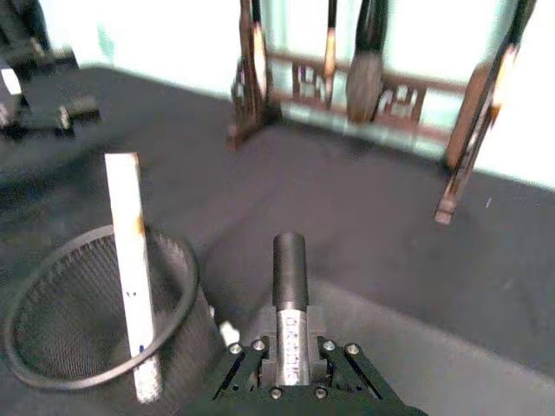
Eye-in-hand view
In terms of distance to the camera, between the surface at (441, 48) and the surface at (423, 331) the larger belongs to the surface at (441, 48).
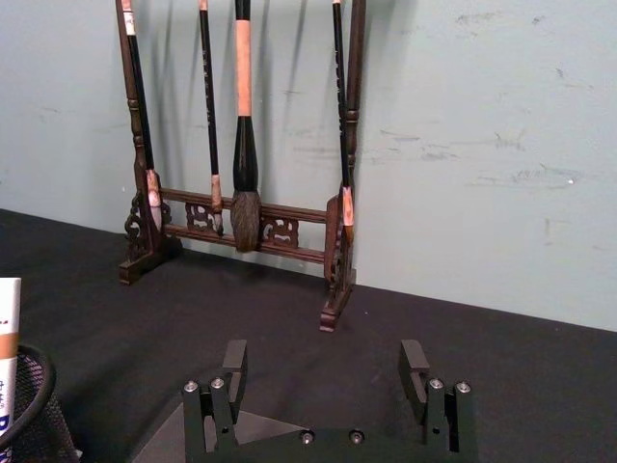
In terms of distance to the camera, between the surface at (147, 413) and the surface at (341, 204) the larger belongs to the surface at (341, 204).
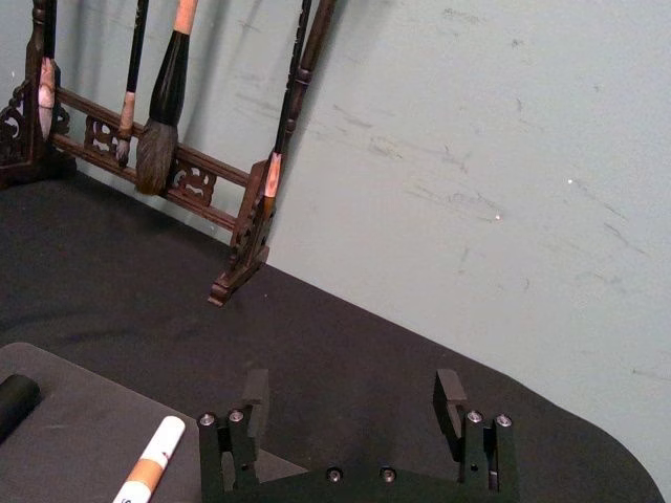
In terms of distance to the camera, between the surface at (374, 364) and the surface at (294, 61) the larger belongs to the surface at (374, 364).
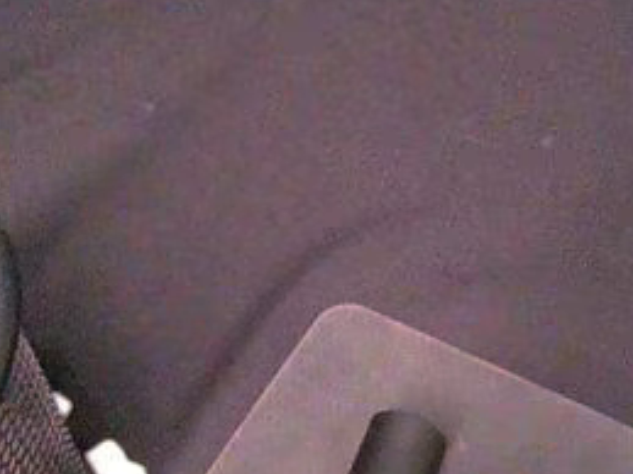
In terms of distance to the camera, between the surface at (282, 392) and the surface at (553, 98) the larger belongs to the surface at (553, 98).
